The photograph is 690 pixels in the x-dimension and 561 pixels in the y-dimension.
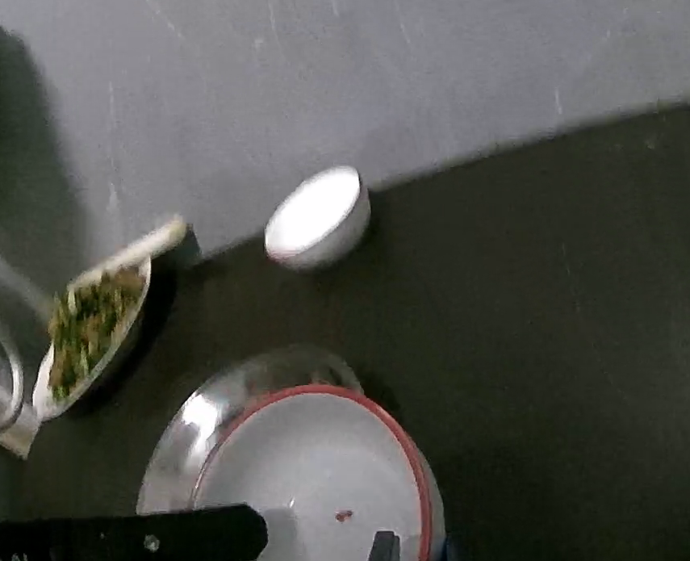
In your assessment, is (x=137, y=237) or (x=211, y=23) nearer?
(x=211, y=23)

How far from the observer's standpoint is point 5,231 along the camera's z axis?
0.660 meters

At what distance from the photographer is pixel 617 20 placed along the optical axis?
330mm

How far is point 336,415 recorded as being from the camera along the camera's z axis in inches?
6.79

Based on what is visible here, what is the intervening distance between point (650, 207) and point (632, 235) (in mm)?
24

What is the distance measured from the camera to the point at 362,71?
0.418 meters

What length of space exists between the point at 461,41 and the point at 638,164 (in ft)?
0.467

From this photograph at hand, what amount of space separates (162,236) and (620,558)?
511 mm

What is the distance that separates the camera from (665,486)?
203 mm

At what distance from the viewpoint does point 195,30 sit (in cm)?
41.8

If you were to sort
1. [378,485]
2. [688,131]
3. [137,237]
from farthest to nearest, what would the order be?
[137,237] → [688,131] → [378,485]

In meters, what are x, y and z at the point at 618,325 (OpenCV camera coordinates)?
(0.132, 0.019, 0.268)

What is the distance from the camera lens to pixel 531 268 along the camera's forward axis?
32.9 cm

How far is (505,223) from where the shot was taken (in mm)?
369

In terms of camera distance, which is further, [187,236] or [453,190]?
[187,236]

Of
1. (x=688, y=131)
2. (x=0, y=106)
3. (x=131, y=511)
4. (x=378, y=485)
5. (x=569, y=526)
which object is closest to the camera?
(x=378, y=485)

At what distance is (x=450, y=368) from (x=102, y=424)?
1.208ft

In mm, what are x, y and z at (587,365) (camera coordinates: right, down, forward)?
(114, 38, 264)

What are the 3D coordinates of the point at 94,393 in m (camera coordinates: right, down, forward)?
(-0.252, 0.102, 0.552)

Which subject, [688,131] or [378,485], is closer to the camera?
[378,485]

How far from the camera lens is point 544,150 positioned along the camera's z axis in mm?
399

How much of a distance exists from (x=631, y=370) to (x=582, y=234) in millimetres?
101

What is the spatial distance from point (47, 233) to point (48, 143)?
148 millimetres
